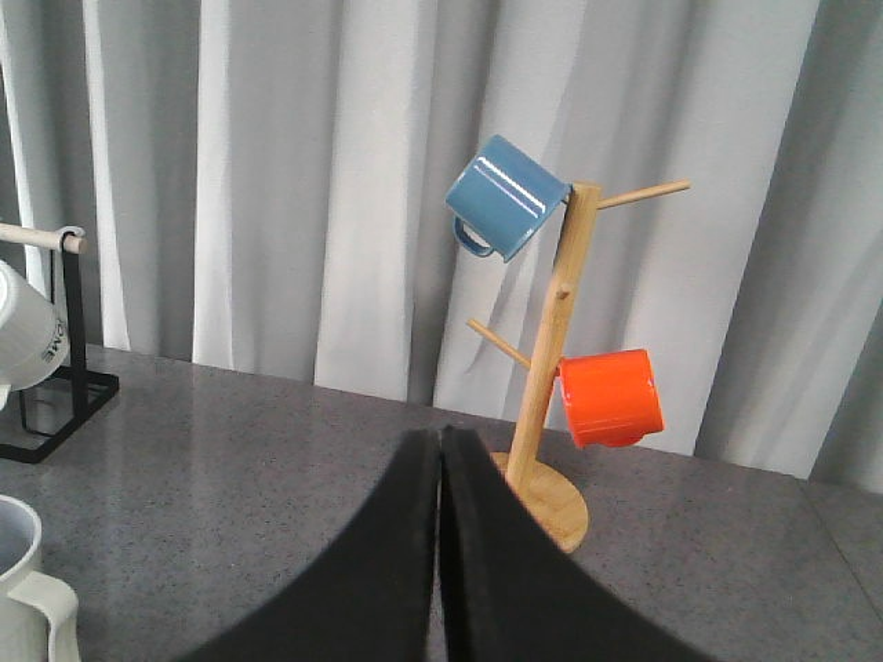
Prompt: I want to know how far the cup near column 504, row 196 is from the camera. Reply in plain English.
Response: The estimated depth of the cup near column 504, row 196 from the camera is 47.4 cm.

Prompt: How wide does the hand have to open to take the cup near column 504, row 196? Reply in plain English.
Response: Side to side, the width of the cup near column 504, row 196 is about 6.7 cm.

